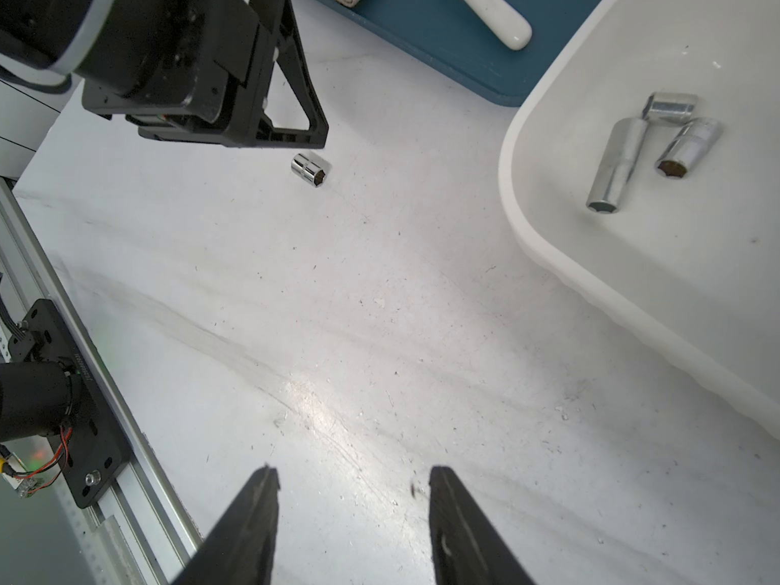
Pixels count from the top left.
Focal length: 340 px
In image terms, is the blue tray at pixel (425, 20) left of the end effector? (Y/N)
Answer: N
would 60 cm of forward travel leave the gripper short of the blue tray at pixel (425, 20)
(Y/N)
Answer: N
